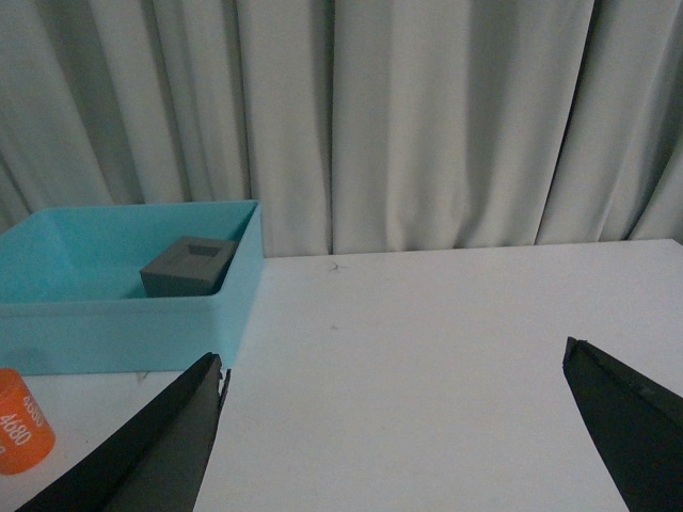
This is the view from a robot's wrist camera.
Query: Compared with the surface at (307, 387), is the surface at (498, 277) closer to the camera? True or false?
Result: False
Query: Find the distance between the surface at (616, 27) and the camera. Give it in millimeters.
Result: 482
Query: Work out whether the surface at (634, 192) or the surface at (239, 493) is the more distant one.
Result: surface at (634, 192)
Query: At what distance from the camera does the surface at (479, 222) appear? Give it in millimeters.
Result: 649
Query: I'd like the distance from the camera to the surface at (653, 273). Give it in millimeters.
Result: 599
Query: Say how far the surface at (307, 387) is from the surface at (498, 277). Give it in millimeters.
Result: 324
